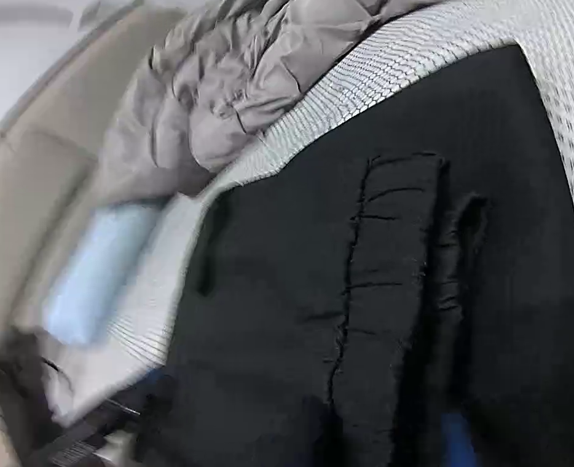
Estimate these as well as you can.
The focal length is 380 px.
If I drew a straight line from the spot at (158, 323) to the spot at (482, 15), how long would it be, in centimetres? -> 62.0 cm
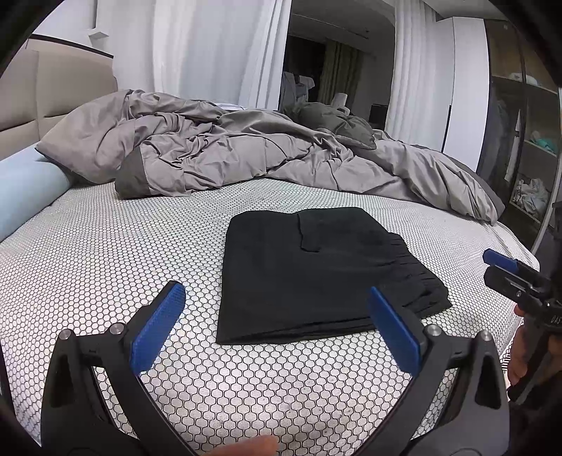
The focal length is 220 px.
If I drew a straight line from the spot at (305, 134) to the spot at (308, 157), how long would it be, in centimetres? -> 9.9 cm
